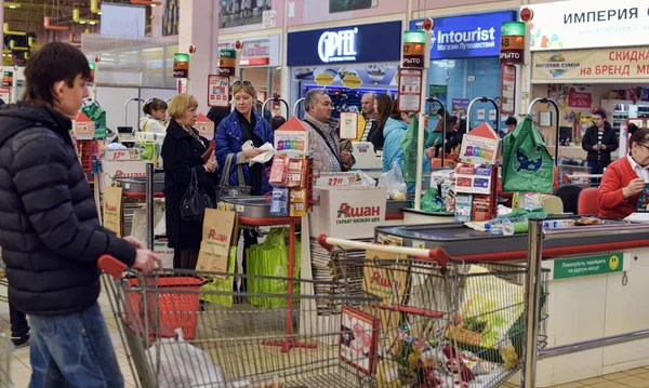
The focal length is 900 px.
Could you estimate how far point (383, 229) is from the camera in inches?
199

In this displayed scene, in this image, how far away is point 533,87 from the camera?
14156mm

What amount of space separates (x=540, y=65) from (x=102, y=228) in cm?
1191

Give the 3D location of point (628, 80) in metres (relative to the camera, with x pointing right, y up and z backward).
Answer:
(4.28, 1.60, -12.70)

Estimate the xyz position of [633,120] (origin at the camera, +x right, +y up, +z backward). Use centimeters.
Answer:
(367, 87, -1073)

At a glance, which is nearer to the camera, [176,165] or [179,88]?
[176,165]

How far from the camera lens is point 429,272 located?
149 inches

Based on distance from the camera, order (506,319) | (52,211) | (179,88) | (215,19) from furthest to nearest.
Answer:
(215,19) → (179,88) → (506,319) → (52,211)

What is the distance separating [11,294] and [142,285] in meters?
0.45

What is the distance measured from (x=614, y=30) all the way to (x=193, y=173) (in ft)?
27.1

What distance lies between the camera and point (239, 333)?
3.42 m

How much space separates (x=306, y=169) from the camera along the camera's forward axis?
221 inches

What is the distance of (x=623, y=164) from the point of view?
6.27 m

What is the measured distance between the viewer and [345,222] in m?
5.89

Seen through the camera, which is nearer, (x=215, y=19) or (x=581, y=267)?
(x=581, y=267)

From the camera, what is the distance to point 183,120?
6730 mm

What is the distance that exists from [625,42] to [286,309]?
33.4 ft

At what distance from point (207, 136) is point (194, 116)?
216cm

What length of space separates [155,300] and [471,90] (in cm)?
1335

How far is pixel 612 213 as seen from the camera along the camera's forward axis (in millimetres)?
6273

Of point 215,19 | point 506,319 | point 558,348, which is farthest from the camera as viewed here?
point 215,19

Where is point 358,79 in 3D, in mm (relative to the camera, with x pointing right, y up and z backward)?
(667, 2244, -17672)
